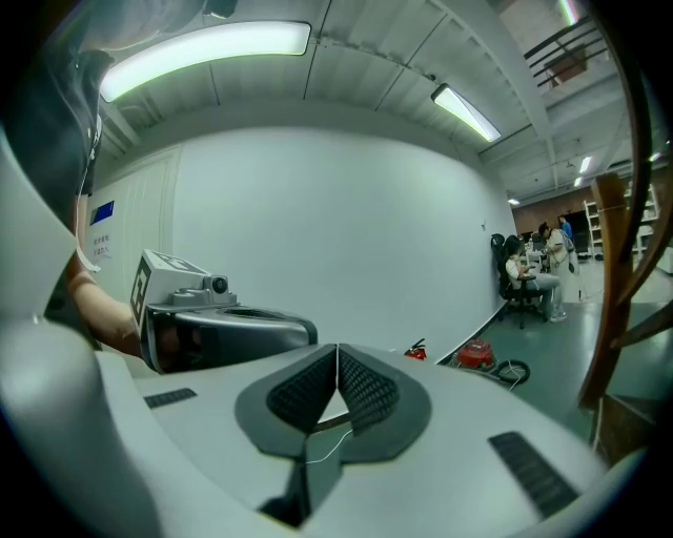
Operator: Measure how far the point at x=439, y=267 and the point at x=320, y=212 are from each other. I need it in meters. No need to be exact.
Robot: 1.06
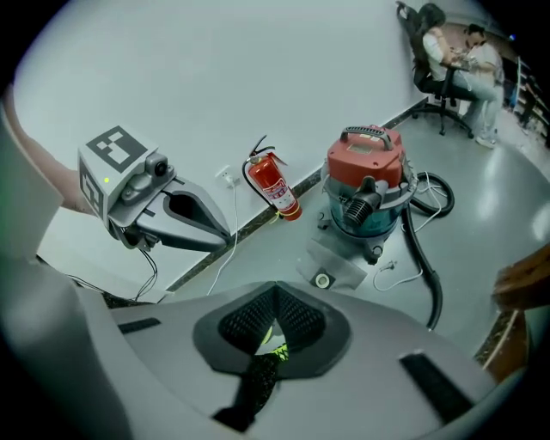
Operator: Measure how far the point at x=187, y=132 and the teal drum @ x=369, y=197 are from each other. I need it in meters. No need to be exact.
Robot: 0.66
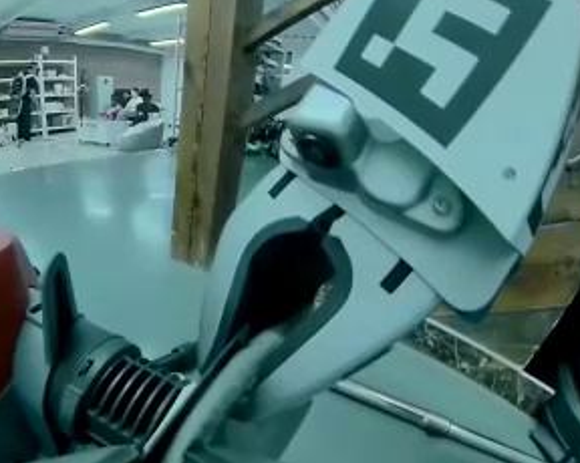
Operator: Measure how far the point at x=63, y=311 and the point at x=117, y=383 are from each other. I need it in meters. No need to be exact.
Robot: 0.04
